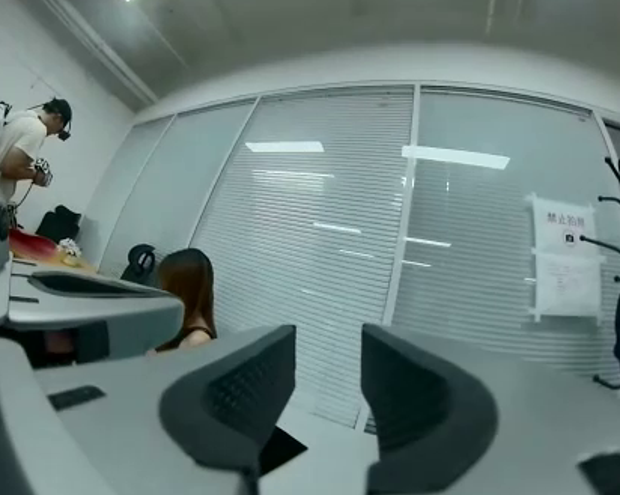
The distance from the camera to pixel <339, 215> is 0.915 m.
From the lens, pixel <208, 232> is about 1.153 m away.
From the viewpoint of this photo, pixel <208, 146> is 1.381 m away.
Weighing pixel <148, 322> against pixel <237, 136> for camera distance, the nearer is pixel <148, 322>.
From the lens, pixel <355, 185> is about 0.922 m away.
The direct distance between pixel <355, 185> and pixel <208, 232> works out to 0.792 m.
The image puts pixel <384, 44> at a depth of 1.095 m.
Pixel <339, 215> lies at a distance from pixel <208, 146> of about 1.087 m.
